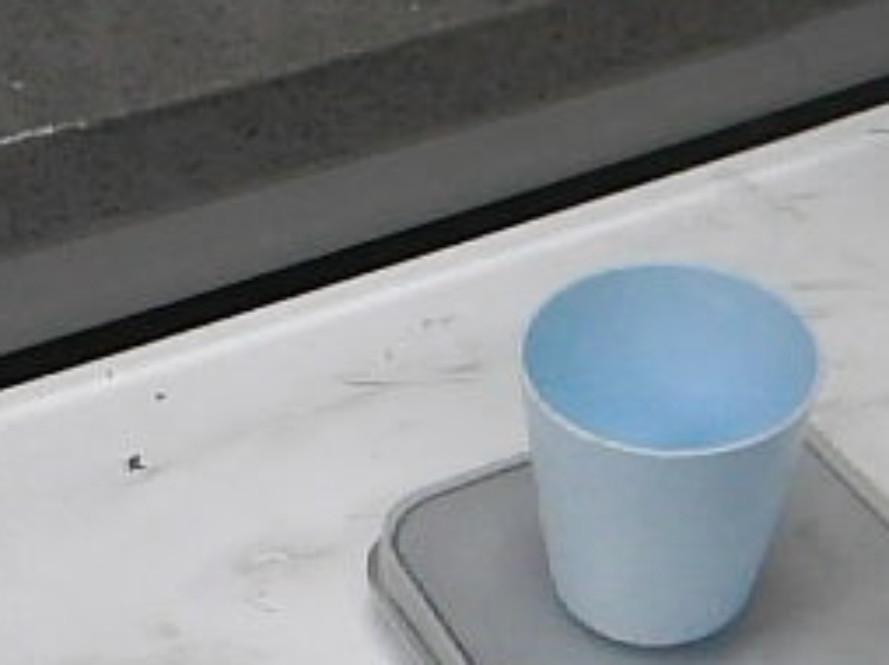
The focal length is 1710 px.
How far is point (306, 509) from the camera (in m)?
0.560
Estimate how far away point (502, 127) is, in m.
0.643
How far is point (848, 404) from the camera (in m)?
0.593
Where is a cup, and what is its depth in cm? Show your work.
Position in the image: (666, 372)
Endpoints: (670, 267), (670, 642)
Span in the image = 642 - 267 = 375 px
Real span ~ 9.8 cm
Depth = focal length * real span / span in the image = 1710 * 9.8 / 375 = 44.7 cm
